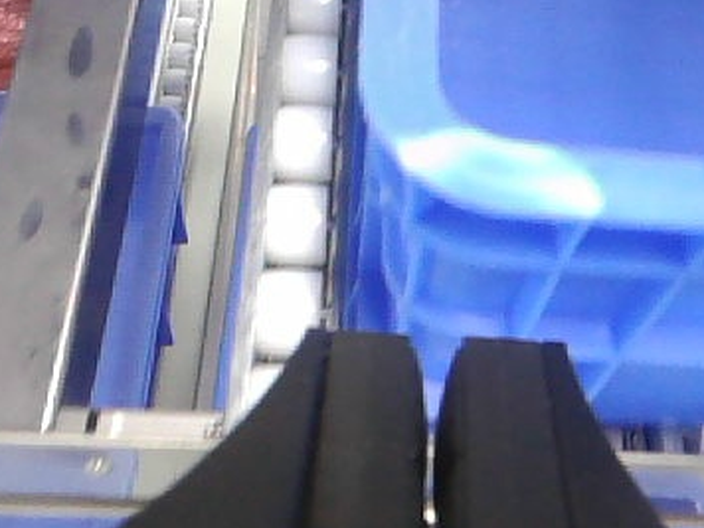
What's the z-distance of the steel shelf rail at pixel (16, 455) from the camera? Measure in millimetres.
About 286 mm from the camera.
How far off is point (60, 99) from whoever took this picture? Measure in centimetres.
32.2 cm from the camera.
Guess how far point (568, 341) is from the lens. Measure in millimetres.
Looks like 234 mm.
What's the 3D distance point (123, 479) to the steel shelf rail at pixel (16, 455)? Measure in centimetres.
About 3.4 cm apart.
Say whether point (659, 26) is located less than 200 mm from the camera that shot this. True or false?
false
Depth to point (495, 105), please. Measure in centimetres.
Around 35.3 cm.
